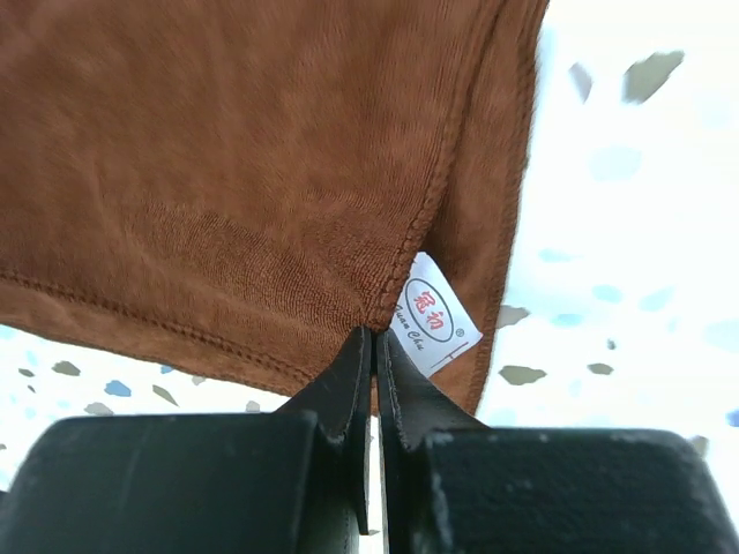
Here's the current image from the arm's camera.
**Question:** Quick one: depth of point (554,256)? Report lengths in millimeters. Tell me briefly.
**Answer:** Looks like 169 mm.

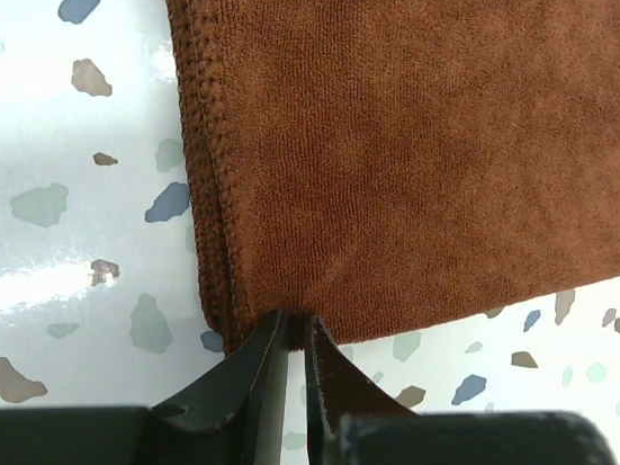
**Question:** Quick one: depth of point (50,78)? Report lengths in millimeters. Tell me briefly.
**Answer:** Looks like 120 mm.

